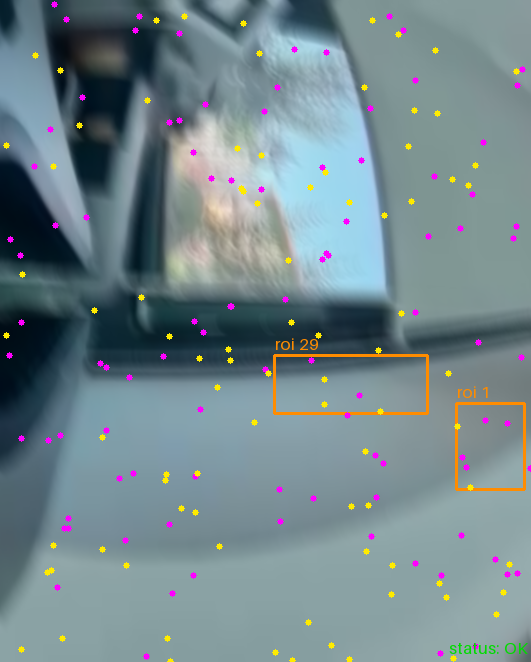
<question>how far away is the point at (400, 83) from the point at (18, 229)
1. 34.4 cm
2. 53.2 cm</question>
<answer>2.</answer>
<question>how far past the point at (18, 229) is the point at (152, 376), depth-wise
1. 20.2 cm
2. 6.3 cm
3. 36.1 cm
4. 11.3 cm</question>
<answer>1.</answer>
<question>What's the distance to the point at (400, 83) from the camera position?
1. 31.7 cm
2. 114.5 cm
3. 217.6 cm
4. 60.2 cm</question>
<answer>1.</answer>
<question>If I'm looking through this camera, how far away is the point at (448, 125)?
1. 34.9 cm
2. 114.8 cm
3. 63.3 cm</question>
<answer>1.</answer>
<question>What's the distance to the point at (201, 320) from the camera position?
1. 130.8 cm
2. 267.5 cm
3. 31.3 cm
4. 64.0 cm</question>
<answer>3.</answer>
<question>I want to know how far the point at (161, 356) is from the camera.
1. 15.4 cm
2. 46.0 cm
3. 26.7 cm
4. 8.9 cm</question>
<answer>3.</answer>
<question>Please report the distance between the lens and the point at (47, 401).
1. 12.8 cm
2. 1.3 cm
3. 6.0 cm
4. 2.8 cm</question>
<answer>3.</answer>
